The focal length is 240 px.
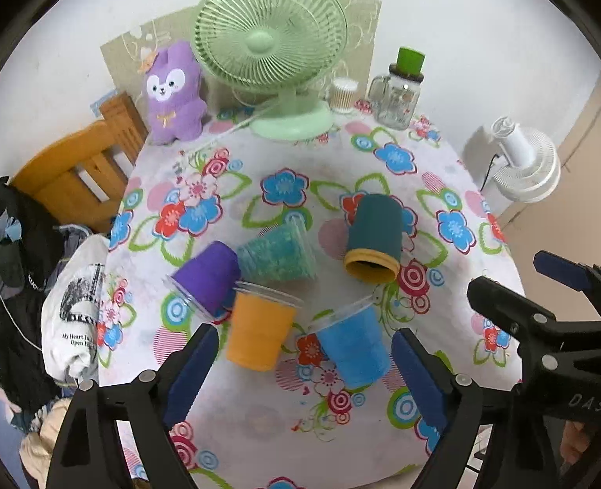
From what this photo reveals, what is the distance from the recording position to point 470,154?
71.8cm

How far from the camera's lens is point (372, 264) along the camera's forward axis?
304 mm

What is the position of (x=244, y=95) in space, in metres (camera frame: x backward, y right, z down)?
(-0.471, -0.130, -0.347)

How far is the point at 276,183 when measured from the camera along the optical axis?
1.235 ft

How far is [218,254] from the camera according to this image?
0.26 meters

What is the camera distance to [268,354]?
0.22 metres

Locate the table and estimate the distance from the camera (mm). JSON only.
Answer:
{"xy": [339, 430], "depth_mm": 210}

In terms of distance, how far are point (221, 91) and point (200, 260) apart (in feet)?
1.43

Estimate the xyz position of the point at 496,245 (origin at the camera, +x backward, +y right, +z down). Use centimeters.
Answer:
(-32.5, 35.1, -0.6)

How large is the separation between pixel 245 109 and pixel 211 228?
33.5 centimetres

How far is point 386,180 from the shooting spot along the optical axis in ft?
1.25

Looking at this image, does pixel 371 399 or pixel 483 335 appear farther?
pixel 483 335

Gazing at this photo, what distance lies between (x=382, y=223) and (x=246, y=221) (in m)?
0.19

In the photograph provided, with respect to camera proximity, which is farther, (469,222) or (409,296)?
(469,222)

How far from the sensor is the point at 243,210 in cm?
35.1

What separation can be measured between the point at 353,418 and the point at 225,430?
0.15 metres

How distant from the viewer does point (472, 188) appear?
0.39 metres

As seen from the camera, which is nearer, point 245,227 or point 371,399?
point 371,399
